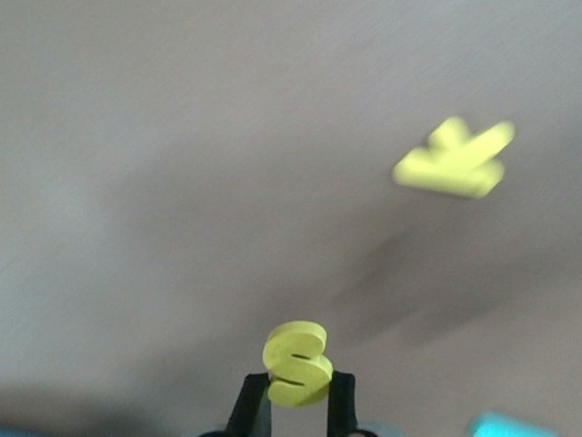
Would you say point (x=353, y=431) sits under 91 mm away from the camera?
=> no
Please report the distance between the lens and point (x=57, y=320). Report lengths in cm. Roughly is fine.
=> 21
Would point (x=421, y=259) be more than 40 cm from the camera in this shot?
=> no
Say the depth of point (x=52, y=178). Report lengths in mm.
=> 196
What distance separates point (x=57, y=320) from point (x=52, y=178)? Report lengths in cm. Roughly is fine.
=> 6
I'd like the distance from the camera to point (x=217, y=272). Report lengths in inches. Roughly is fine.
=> 8
